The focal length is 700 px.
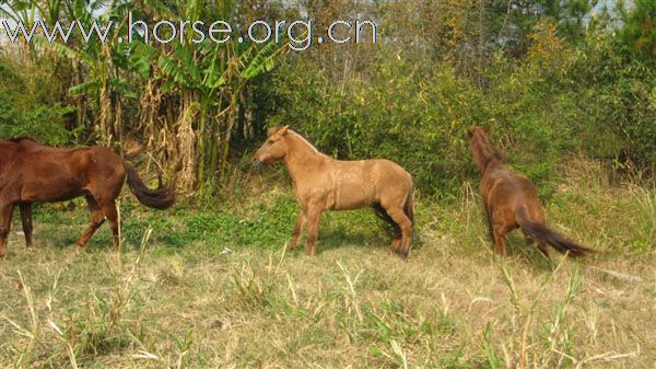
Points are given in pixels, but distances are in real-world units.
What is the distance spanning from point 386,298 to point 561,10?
1452 cm

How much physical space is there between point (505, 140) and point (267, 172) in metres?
3.88

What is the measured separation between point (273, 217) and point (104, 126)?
10.5 feet

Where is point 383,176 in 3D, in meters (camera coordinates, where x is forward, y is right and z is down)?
(8.07, 0.64, -0.09)

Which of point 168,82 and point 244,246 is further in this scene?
point 168,82

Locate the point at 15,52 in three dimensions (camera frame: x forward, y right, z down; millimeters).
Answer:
(12195, -5477, -2321)

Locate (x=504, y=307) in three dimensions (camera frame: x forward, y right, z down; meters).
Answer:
(5.25, 1.33, 0.92)

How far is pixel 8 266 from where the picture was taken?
22.7 feet

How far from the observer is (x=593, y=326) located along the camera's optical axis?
14.2 feet

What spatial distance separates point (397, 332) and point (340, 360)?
436 mm

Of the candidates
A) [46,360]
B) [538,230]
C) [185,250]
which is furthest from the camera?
[185,250]

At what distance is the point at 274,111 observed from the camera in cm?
1157

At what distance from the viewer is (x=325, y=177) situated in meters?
8.07

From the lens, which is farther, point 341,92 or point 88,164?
point 341,92

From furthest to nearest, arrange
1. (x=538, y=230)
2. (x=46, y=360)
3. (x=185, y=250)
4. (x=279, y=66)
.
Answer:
(x=279, y=66)
(x=185, y=250)
(x=538, y=230)
(x=46, y=360)

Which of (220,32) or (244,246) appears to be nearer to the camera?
(244,246)

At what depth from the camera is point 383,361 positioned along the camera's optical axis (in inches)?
171

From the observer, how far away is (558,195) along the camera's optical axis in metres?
9.90

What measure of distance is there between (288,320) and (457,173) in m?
5.59

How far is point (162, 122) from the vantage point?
11195 mm

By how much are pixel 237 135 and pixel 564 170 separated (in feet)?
18.0

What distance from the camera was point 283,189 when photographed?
36.6 ft

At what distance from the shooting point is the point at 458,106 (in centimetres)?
988
